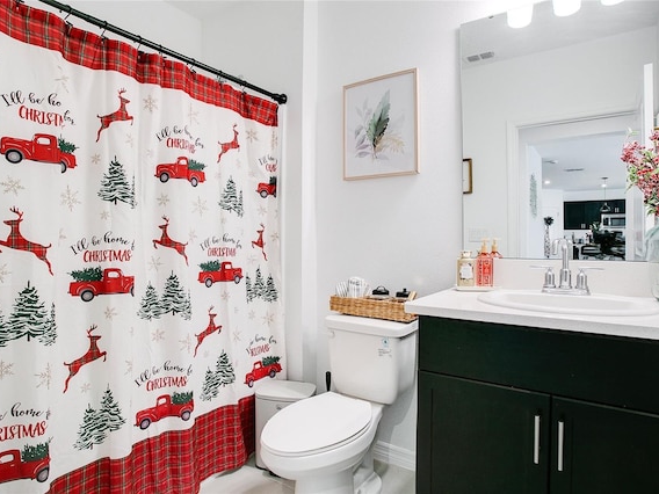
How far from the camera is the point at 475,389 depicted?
1.33 m

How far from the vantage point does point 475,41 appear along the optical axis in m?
1.87

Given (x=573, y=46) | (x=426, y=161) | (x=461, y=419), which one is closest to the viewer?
(x=461, y=419)

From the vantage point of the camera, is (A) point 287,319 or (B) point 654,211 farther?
(A) point 287,319

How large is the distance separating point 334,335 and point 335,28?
1.72 metres

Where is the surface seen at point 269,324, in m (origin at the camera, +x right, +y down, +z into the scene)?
(-0.34, 0.44, 2.32)

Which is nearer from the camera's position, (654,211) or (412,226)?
(654,211)

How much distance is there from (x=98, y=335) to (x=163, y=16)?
6.64 ft

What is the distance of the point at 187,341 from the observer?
1.86 meters

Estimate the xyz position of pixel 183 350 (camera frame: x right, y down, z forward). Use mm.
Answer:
(-652, 466, 1846)

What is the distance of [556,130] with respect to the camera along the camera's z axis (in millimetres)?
1716

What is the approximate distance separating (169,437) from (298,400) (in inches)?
23.3

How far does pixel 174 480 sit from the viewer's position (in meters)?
1.81

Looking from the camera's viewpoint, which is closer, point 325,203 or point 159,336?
point 159,336

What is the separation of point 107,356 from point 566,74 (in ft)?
7.10

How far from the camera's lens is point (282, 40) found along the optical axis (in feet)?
7.89

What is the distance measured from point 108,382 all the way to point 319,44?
2054 millimetres

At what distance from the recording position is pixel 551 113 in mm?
1714

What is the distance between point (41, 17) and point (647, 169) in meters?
2.17

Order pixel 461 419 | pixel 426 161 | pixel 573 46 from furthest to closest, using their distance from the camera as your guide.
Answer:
pixel 426 161 > pixel 573 46 > pixel 461 419

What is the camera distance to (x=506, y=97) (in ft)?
5.97

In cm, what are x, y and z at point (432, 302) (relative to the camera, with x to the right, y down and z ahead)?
(38, 20, 150)

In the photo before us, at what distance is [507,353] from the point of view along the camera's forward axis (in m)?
1.27
